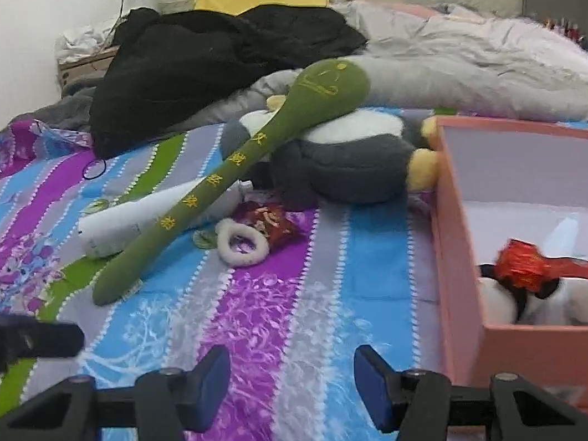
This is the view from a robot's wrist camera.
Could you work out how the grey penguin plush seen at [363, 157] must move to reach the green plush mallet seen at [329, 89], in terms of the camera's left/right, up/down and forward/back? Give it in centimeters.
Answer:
Left by 3.2cm; up by 10.1cm; forward by 4.6cm
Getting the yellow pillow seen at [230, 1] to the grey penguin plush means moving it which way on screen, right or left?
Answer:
Right
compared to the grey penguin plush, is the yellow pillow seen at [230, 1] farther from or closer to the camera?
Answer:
Farther
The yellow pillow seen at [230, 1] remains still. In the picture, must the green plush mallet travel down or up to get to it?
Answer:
Up
